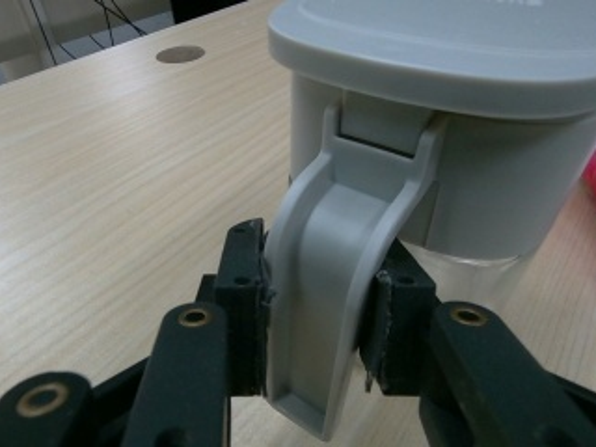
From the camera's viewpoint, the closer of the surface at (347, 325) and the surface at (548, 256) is the surface at (347, 325).
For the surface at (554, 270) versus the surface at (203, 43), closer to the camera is the surface at (554, 270).
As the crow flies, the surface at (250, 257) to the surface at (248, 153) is 18.6 cm.
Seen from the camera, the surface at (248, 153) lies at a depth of 26.1 cm.
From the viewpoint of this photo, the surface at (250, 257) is 8.4 cm away.
